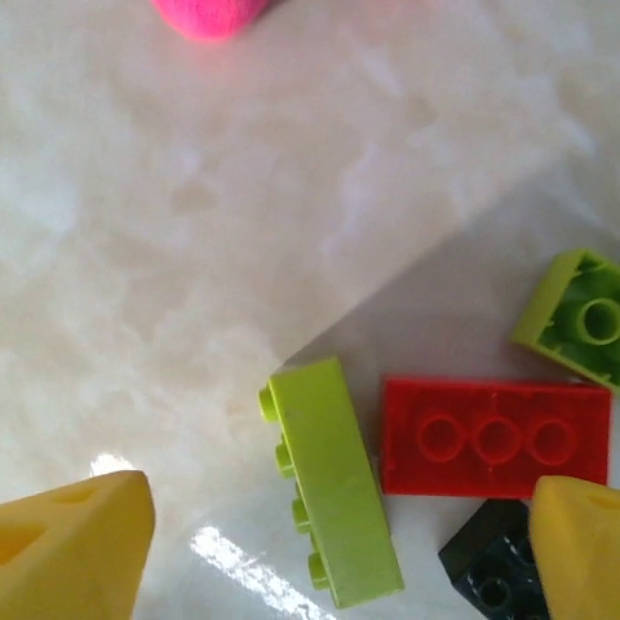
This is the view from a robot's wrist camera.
<question>Gripper pointing at the red plastic brick @ x=496, y=437 with under 3 centimeters of offset from its axis? (Y/N)</question>
<answer>N</answer>
<question>How far away along the pointing direction is the lime green plastic brick @ x=330, y=482 from the gripper fingertips? Use cm. Use a full sentence.</question>
<answer>Depth-wise, along the approach, the lime green plastic brick @ x=330, y=482 lies in front of the fingers by 3.0 centimeters.</answer>
<question>L/R offset to the lime green plastic brick @ x=330, y=482 from the tips? Use cm. Use a full sentence.</question>
<answer>Taken left-right from the claw, the lime green plastic brick @ x=330, y=482 is located 0.3 centimeters to the left.</answer>
<question>Would moving the gripper 2 centimeters in its pointing direction leave it still before the red plastic brick @ x=496, y=437? (Y/N)</question>
<answer>Y</answer>
